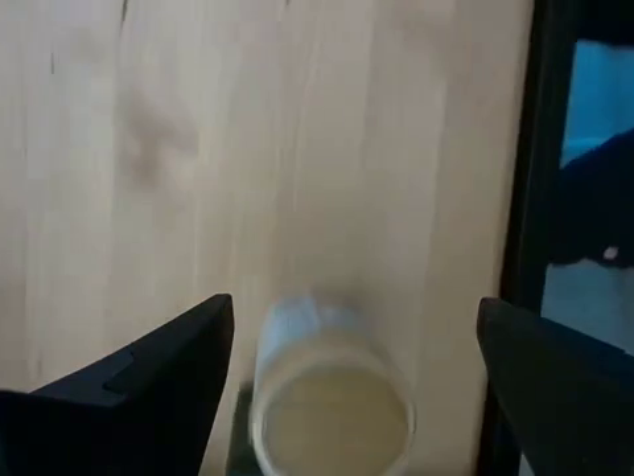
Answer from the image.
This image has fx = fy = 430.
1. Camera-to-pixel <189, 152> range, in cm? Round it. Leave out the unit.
24
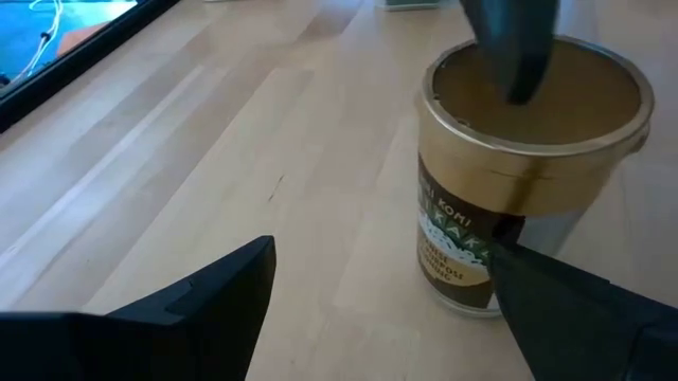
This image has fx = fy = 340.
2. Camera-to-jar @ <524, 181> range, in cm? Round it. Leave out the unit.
9
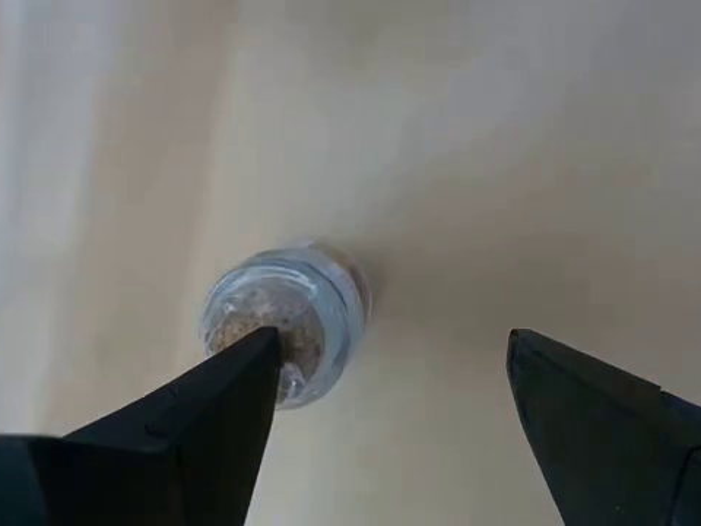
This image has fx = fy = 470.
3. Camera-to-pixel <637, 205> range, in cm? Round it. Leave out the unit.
14
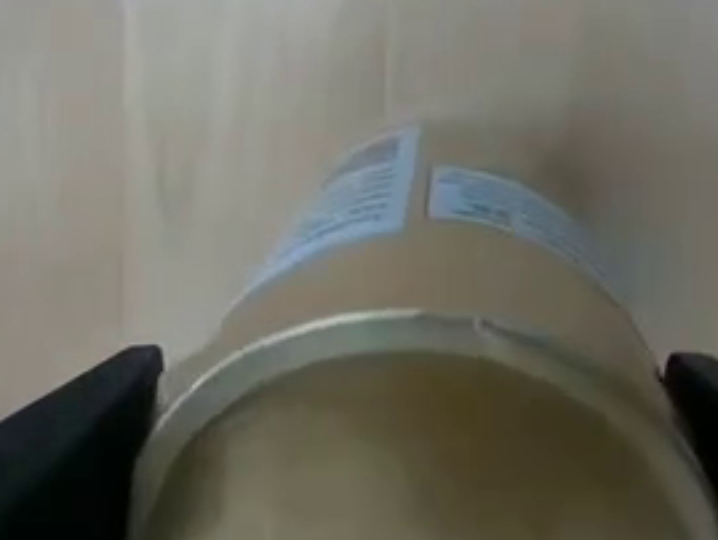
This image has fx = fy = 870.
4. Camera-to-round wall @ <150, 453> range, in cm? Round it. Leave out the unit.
8
